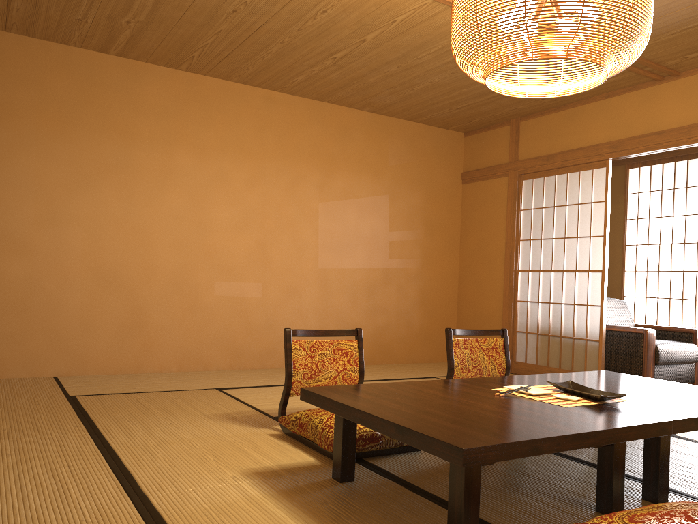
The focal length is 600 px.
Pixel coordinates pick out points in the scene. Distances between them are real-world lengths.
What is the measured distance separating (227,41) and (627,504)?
3807 millimetres

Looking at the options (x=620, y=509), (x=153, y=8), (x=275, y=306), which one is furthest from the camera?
(x=275, y=306)

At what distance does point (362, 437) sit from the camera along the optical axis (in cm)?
272

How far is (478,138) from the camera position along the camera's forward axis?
642 cm

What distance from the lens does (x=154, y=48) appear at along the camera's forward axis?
4.55 m

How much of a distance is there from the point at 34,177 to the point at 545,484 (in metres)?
4.02

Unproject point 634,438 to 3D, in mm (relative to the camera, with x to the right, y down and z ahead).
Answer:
(968, 557, 2052)

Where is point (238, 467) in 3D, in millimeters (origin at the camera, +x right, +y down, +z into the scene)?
(-467, 815, 2547)

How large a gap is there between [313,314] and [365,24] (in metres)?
2.68

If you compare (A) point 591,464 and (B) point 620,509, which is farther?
(A) point 591,464

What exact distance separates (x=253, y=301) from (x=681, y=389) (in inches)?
137

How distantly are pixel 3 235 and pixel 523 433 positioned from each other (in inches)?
158

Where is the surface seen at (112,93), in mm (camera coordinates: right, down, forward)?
(-1856, -1417, 4737)

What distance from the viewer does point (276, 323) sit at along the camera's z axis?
548 cm

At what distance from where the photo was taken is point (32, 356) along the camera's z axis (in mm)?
4466

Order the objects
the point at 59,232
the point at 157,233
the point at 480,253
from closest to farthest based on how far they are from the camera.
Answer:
the point at 59,232, the point at 157,233, the point at 480,253

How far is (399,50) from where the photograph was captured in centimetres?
439

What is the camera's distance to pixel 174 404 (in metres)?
3.76

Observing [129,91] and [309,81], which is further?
[309,81]

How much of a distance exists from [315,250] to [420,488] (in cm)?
351

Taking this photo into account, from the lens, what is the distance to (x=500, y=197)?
6.11 meters

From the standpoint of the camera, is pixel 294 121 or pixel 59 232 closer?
pixel 59 232

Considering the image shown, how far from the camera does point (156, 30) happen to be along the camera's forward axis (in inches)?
166
